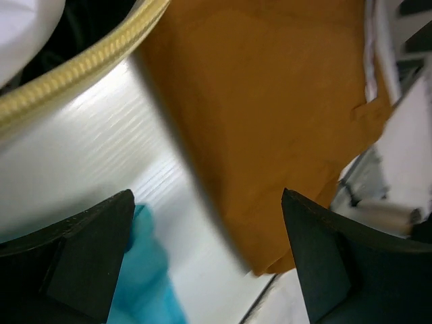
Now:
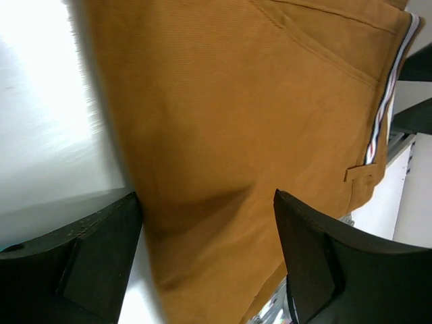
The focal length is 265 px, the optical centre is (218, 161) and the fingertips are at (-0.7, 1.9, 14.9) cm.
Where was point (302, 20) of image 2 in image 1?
[273, 7]
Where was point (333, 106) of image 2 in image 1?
[321, 61]
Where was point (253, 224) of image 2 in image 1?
[282, 166]
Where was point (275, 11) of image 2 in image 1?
[252, 9]
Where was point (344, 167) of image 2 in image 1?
[349, 107]
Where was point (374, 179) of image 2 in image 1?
[383, 114]
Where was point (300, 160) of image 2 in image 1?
[307, 110]
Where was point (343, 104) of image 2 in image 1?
[329, 57]
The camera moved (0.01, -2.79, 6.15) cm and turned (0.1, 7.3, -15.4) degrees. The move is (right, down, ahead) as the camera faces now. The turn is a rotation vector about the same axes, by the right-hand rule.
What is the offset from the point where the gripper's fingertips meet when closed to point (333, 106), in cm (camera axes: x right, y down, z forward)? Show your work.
Same point in image 1: (321, 61)
Lens distortion: small
Corrected for the turn = (321, 61) rotated by (-0.1, -7.3, 15.4) degrees = (305, 91)
Shift in x = 305 − 333 = -28 px
Pixels from centre = 305 − 218 = 87 px
Depth = (focal length × move right − pixels from centre × move ahead) / shift = (265 × 0.01 − 87 × 6.15) / (-28) = (2.65 − 535.05) / (-28) = -532.4 / (-28) = 19.0 cm
Right of the camera = (x − centre x) × depth / focal length = (333 − 218) × 19.0 / 265 = 8.2 cm
Down from the camera = (y − centre y) × depth / focal length = (106 − 161) × 19.0 / 265 = -3.9 cm
Offset = (right, down, depth) − fingertips = (8.2, -3.9, 19.0) − (-0.7, 1.9, 14.9) = (8.9, -5.8, 4.1) cm
If I closed now, would that point be between the fingertips? no
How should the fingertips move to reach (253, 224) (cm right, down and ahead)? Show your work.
Same point in image 1: (282, 166)
Lens distortion: small
Corrected for the turn = (282, 166) rotated by (-0.1, -7.3, 15.4) degrees = (244, 178)
Shift in y = 178 − 224 = -46 px
Pixels from centre = 178 − 161 = 17 px
Depth = (focal length × move down − pixels from centre × move ahead) / shift = (265 × (-2.79) − 17 × 6.15) / (-46) = (-739.35 − 104.55) / (-46) = -843.9 / (-46) = 18.3 cm
Right of the camera = (x − centre x) × depth / focal length = (253 − 218) × 18.3 / 265 = 2.4 cm
Down from the camera = (y − centre y) × depth / focal length = (224 − 161) × 18.3 / 265 = 4.4 cm
Offset = (right, down, depth) − fingertips = (2.4, 4.4, 18.3) − (-0.7, 1.9, 14.9) = (3.1, 2.5, 3.4) cm
If I closed now, would that point be between the fingertips? no
